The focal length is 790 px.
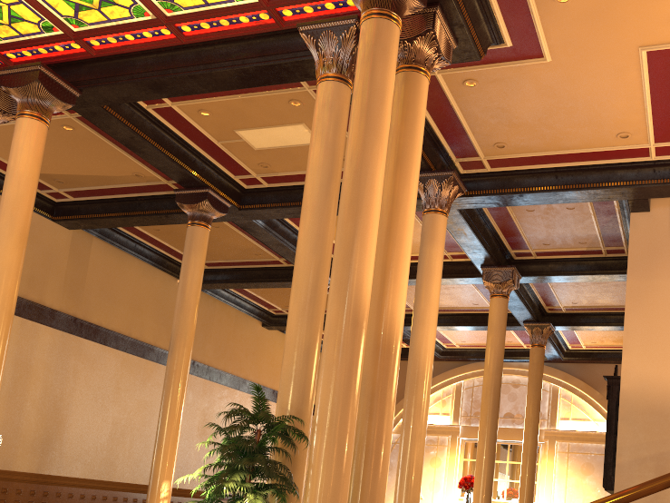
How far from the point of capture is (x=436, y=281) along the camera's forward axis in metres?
10.9

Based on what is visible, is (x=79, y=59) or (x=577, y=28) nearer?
(x=577, y=28)

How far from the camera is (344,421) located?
613cm

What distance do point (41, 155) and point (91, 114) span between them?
4.03ft

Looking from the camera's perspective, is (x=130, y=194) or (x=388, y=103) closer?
(x=388, y=103)

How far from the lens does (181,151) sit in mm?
12203

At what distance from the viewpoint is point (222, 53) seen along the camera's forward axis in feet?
31.3

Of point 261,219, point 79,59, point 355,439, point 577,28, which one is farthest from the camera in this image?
point 261,219

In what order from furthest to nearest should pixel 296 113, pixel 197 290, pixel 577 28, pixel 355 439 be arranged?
pixel 197 290 > pixel 296 113 > pixel 577 28 > pixel 355 439

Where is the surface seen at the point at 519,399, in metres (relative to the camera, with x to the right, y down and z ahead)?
(5.48, 4.26, 22.44)

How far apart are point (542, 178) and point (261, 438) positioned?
6568mm

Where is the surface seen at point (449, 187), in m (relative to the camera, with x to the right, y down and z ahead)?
(1.59, -0.87, 11.21)

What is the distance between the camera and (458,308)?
1887 centimetres

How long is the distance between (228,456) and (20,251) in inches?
179

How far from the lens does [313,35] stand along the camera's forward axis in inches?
332

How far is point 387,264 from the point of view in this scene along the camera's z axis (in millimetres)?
7319

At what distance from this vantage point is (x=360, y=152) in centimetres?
684

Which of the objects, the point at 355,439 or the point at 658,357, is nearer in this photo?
the point at 355,439

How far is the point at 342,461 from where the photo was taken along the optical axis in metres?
6.04

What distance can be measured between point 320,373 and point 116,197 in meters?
9.18

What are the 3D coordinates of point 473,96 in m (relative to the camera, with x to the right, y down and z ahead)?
(1.67, -1.84, 9.91)

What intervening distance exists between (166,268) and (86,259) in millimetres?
2049

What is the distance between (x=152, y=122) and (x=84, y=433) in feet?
23.1
